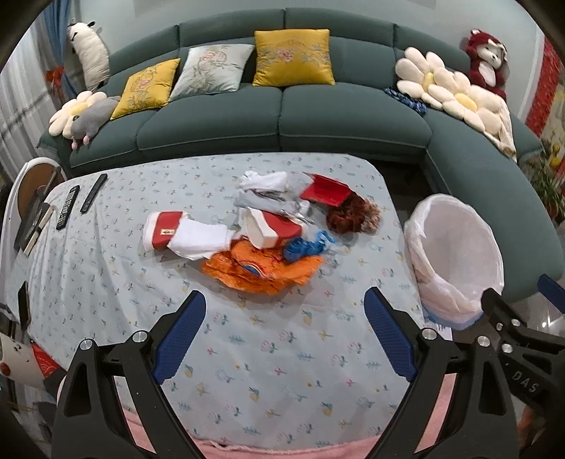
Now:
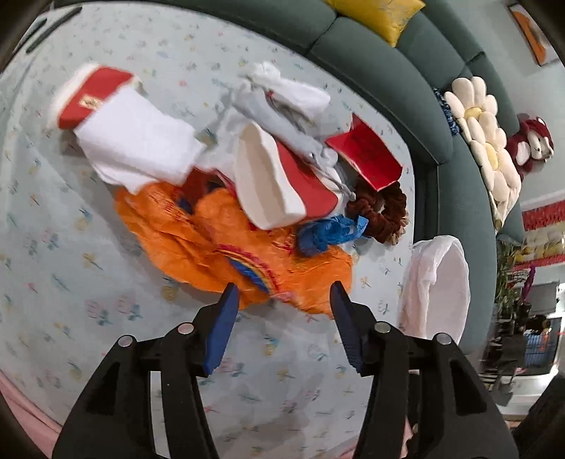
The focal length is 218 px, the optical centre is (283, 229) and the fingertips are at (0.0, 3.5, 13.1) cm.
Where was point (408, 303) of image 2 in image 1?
[413, 261]
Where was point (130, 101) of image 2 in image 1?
[189, 224]
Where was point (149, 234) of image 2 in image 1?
[222, 275]
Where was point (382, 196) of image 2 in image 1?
[347, 206]
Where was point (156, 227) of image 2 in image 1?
[225, 271]
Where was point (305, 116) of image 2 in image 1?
[279, 191]
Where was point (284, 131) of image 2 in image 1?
[265, 206]
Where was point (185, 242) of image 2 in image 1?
[241, 275]
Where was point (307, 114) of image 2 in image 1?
[278, 190]
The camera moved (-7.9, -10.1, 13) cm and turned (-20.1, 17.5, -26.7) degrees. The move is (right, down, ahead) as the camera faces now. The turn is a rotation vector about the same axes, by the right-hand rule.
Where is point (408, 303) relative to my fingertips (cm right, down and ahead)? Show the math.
Same point in image 1: (413, 261)
Lens distortion: large, but it mostly cancels out here
Corrected for the turn = (413, 261) rotated by (20.1, -17.5, 26.7) degrees = (327, 221)
Disparity in y = 221 - 303 = -82 px
Pixels from centre = 221 - 229 = -8 px
Depth = (focal length * move down - pixels from centre * move ahead) / disparity = (218 * (-10.1) - (-8) * 13) / (-82) = (-2201.8 - (-104)) / (-82) = -2097.8 / (-82) = 25.6 cm
Right of the camera ~ 17.5 cm
Down from the camera ~ 10.4 cm
Offset = (right, down, depth) - fingertips = (17.5, 10.4, 25.6) - (0.0, 3.5, 13.1) = (17.5, 6.9, 12.5) cm
Between the fingers? no
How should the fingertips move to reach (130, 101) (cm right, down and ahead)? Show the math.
Same point in image 1: (189, 224)
Lens distortion: too large to triangulate
Depth ~ 11.7 cm
Right of the camera ~ -12.0 cm
Down from the camera ~ -10.0 cm
Offset = (right, down, depth) - fingertips = (-12.0, -10.0, 11.7) - (0.0, 3.5, 13.1) = (-12.0, -13.5, -1.4) cm
Between the fingers? no
